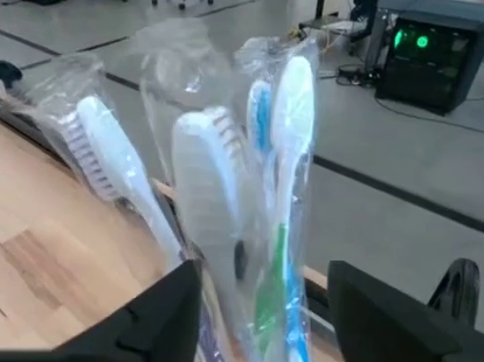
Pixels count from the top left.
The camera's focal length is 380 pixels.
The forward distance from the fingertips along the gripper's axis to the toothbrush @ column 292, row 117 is 0.028m.
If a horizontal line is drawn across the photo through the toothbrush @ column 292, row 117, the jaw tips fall below it.
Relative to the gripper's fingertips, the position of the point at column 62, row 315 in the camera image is lower.
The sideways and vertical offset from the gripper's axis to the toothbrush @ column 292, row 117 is 0.010m to the right and 0.041m up.
